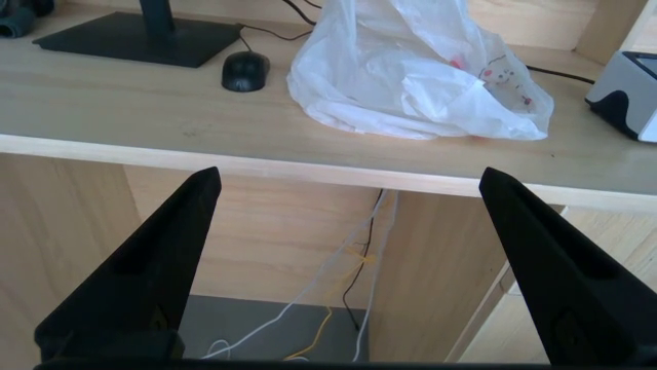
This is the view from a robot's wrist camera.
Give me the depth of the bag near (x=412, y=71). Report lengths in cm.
The camera is 24 cm from the bag near (x=412, y=71).

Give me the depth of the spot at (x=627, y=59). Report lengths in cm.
The camera is 34 cm from the spot at (x=627, y=59).

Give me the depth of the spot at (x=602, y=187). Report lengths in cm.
The camera is 26 cm from the spot at (x=602, y=187).

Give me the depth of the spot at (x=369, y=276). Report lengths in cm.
The camera is 99 cm from the spot at (x=369, y=276).

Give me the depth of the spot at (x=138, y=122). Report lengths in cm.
The camera is 31 cm from the spot at (x=138, y=122).

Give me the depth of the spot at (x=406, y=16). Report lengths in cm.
The camera is 44 cm from the spot at (x=406, y=16).

